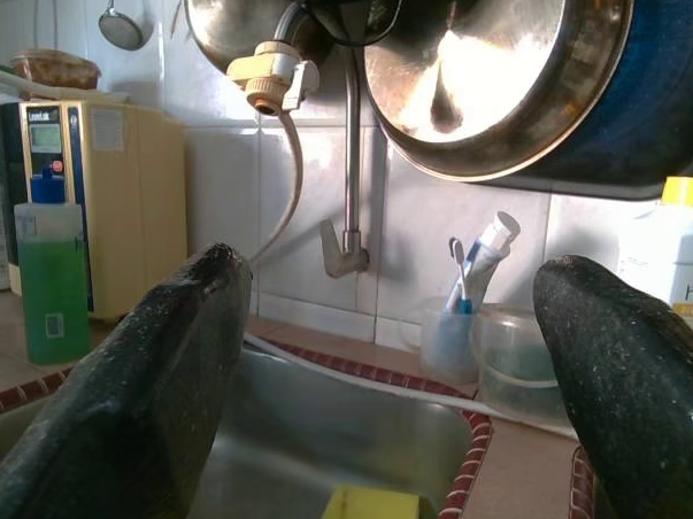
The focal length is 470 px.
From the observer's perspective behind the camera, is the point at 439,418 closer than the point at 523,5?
No

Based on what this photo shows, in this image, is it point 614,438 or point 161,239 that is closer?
point 614,438

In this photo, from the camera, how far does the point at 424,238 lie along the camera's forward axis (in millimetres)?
554

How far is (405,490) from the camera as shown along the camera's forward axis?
1.664ft

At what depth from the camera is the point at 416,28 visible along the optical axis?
44.5 centimetres

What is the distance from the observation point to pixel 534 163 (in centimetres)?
43.3

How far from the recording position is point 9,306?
0.691 meters

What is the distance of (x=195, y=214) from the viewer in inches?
28.30

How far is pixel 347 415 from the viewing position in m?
0.531

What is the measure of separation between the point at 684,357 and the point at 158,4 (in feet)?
2.717

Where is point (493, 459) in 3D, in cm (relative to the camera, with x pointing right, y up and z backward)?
(11.8, -16.1, -37.2)

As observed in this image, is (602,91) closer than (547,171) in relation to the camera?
Yes

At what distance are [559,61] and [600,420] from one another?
14.71 inches

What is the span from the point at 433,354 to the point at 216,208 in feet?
1.296

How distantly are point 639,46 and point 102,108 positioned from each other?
565 millimetres

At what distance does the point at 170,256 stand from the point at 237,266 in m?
0.629

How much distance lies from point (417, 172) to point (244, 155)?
0.867 ft

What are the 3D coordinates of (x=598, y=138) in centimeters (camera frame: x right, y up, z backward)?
(22.6, 10.9, -40.6)

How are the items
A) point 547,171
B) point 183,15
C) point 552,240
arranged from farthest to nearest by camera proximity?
point 183,15 > point 552,240 > point 547,171

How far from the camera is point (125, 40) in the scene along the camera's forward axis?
0.725m

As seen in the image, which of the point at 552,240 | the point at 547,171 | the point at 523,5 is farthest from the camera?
the point at 552,240

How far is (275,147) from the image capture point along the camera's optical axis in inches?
25.01

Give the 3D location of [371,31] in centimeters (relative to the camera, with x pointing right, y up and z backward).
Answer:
(2.6, 23.2, -46.0)
